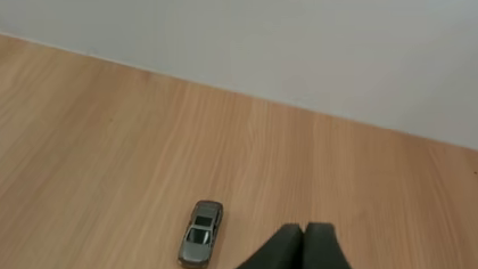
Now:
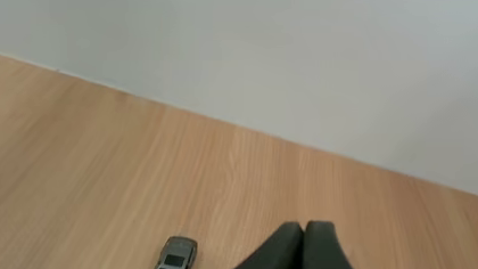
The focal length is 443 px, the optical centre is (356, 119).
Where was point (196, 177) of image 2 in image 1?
[219, 147]
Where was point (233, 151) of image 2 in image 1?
[252, 121]
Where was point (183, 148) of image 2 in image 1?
[206, 121]
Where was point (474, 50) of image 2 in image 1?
[475, 14]
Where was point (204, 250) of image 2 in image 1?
[229, 210]
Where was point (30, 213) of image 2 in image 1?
[78, 185]
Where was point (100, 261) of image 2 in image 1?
[140, 224]
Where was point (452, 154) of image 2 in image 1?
[459, 115]
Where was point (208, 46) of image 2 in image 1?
[222, 24]
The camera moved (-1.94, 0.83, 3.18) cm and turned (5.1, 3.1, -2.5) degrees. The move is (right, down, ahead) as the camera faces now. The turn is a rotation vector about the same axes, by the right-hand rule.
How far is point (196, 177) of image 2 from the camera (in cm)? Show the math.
Same point in image 1: (219, 147)
Lens distortion: small
Corrected for the turn = (219, 147) rotated by (-5.1, -3.1, 2.5) degrees = (189, 181)
Disparity in x = 189 − 196 = -7 px, too small to triangulate
Estimated depth ≈ 45.4 cm
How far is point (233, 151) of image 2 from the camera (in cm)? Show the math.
Same point in image 1: (252, 121)
Lens distortion: small
Corrected for the turn = (252, 121) rotated by (-5.1, -3.1, 2.5) degrees = (225, 156)
Disparity in x = 225 − 233 = -8 px, too small to triangulate
Estimated depth ≈ 51.4 cm
